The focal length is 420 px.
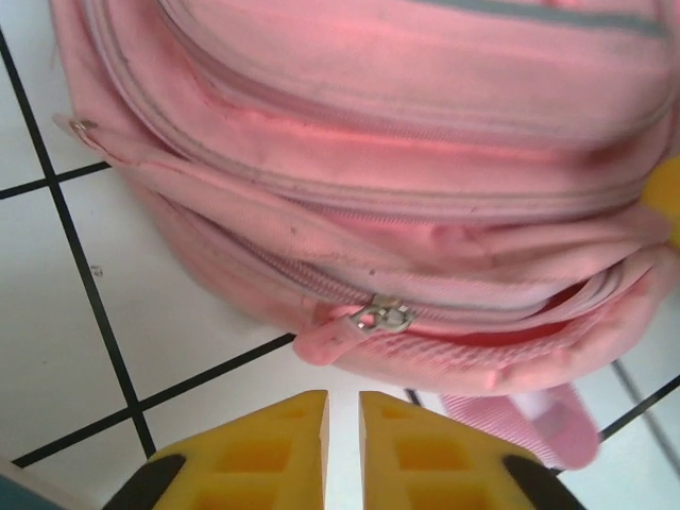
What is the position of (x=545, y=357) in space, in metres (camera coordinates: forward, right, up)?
(0.138, 0.069, -0.033)

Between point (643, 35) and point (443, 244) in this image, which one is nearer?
point (443, 244)

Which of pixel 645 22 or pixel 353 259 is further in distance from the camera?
pixel 645 22

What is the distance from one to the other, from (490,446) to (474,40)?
0.141m

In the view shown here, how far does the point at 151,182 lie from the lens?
0.122m

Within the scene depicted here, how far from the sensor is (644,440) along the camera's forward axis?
190 millimetres

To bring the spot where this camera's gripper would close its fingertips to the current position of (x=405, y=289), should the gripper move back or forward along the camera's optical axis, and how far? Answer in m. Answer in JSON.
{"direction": "forward", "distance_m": 0.028}

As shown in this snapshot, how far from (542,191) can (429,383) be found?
0.084 metres

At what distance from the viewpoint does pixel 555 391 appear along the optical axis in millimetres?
183

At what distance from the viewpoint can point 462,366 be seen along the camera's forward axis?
0.136 meters

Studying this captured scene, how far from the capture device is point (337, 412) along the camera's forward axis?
0.548ft

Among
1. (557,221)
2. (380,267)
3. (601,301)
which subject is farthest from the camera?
(557,221)

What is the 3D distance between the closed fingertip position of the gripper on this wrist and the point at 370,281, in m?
0.040

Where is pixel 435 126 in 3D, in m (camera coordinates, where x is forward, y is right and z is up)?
(0.147, 0.034, 0.046)

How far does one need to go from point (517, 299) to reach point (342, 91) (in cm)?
8.5

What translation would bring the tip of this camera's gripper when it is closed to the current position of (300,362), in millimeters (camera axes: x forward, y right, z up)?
(76, -17, -8)

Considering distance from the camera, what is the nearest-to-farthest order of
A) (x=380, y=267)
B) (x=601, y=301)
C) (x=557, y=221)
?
(x=380, y=267) → (x=601, y=301) → (x=557, y=221)

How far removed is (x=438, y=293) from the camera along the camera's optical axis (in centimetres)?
12.2

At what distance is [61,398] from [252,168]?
0.109m

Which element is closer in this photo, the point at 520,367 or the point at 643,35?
the point at 520,367

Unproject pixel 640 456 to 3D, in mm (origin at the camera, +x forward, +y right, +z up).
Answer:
(187, 136, -90)

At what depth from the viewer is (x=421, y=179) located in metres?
0.147

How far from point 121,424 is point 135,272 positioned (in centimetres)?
5.7

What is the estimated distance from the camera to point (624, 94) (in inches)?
6.71

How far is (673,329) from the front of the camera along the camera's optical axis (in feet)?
0.692

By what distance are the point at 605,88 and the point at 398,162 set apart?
9.6cm

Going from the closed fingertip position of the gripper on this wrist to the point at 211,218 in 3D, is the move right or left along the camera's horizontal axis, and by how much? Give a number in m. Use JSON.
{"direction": "left", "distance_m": 0.039}
